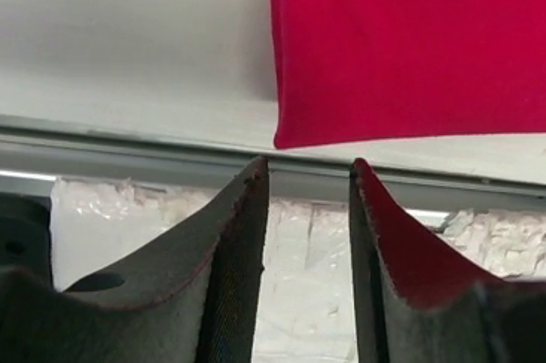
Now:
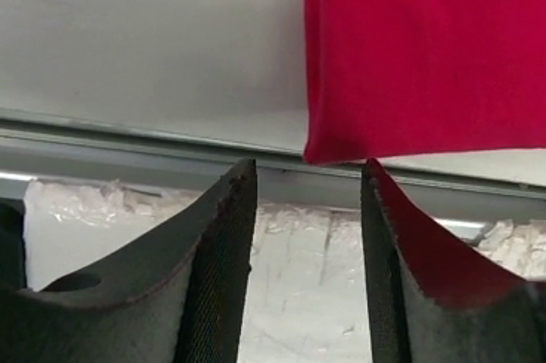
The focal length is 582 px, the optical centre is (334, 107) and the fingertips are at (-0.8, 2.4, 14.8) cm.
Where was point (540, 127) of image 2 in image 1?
[473, 115]
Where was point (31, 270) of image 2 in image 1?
[56, 257]
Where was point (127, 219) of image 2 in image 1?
[137, 212]
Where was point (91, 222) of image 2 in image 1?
[107, 215]
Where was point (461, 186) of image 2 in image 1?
[432, 182]
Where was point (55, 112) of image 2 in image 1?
[76, 121]
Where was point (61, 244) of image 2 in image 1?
[83, 235]
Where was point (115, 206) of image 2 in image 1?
[127, 200]
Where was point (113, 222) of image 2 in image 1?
[126, 214]
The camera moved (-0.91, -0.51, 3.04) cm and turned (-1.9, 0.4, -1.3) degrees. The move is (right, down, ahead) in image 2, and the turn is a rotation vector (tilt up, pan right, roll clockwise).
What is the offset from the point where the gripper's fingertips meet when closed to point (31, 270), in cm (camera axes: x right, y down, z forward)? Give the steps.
Match in image 1: (56, 257)
Lens distortion: small
Corrected for the turn = (56, 257) rotated by (1.9, -0.4, 1.3) degrees = (50, 231)
Parallax in y = 231 - 270 = -39 px
Pixels from centre = 231 - 107 = 124 px
Depth = (focal length * move down - pixels from centre * move ahead) / parallax = (582 * (-0.51) - 124 * 3.04) / (-39) = (-296.82 - 376.96) / (-39) = -673.78 / (-39) = 17.3 cm
Right of the camera = (x - centre x) * depth / focal length = (31 - 334) * 17.3 / 582 = -9.0 cm
Down from the camera = (y - centre y) * depth / focal length = (270 - 107) * 17.3 / 582 = 4.8 cm
From the fingertips = (right, down, depth) - fingertips = (-9.0, 4.8, 17.3) - (-0.8, 2.4, 14.8) = (-8.2, 2.4, 2.5) cm
Between the fingers? no
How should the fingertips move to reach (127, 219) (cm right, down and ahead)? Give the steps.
Match in image 1: (137, 212)
Lens distortion: small
Corrected for the turn = (137, 212) rotated by (1.9, -0.4, 1.3) degrees = (131, 188)
Parallax in y = 188 - 219 = -31 px
Pixels from centre = 188 - 107 = 81 px
Depth = (focal length * move down - pixels from centre * move ahead) / parallax = (582 * (-0.51) - 81 * 3.04) / (-31) = (-296.82 - 246.24) / (-31) = -543.06 / (-31) = 17.5 cm
Right of the camera = (x - centre x) * depth / focal length = (127 - 334) * 17.5 / 582 = -6.2 cm
Down from the camera = (y - centre y) * depth / focal length = (219 - 107) * 17.5 / 582 = 3.4 cm
From the fingertips = (right, down, depth) - fingertips = (-6.2, 3.4, 17.5) - (-0.8, 2.4, 14.8) = (-5.4, 1.0, 2.7) cm
Between the fingers? no
